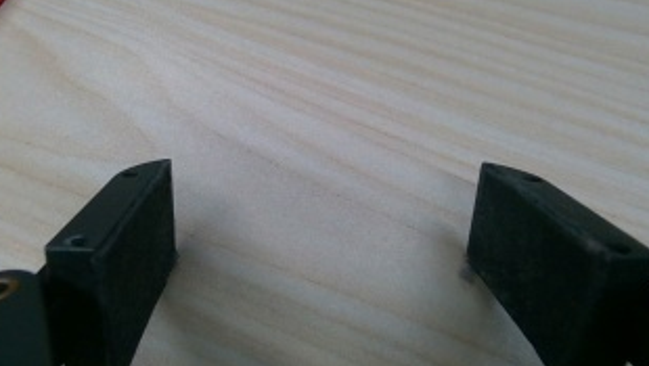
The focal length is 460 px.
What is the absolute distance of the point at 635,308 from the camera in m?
0.07

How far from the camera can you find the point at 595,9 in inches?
6.03

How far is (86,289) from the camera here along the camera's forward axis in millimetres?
59

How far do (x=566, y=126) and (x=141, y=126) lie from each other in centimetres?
11.5

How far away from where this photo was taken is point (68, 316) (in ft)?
0.20

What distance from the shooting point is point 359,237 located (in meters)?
0.11

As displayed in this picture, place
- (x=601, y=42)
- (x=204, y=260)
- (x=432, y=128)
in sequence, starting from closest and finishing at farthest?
(x=204, y=260)
(x=432, y=128)
(x=601, y=42)

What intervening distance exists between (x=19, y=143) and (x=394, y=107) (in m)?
0.10

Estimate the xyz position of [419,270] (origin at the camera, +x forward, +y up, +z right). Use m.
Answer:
(0.107, -0.020, 0.021)

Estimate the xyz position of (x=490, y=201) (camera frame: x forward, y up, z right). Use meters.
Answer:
(0.087, -0.003, 0.030)

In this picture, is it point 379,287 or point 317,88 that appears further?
point 317,88

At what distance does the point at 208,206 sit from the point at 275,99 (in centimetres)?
3.6

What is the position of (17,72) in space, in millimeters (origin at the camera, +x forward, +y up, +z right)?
(122, 32, -89)

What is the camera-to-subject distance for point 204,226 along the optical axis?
0.350 feet

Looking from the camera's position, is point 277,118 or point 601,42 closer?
point 277,118

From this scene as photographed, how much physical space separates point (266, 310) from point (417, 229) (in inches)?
1.58

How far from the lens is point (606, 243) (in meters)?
0.07

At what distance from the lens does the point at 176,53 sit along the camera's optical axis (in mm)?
130

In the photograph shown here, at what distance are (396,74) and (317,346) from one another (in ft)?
0.26

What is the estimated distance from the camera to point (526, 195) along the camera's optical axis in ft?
0.26

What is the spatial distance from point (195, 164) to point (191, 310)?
0.04 meters

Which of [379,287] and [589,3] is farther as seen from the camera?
[589,3]

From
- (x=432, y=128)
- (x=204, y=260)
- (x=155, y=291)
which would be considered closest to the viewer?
(x=155, y=291)
